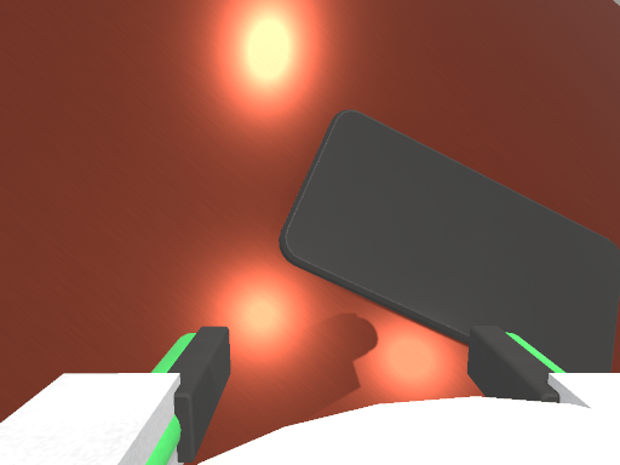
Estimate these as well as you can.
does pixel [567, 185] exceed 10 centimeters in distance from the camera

yes

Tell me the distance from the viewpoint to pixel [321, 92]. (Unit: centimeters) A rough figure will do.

16

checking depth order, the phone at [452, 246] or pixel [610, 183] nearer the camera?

phone at [452, 246]

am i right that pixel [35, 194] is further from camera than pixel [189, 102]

no

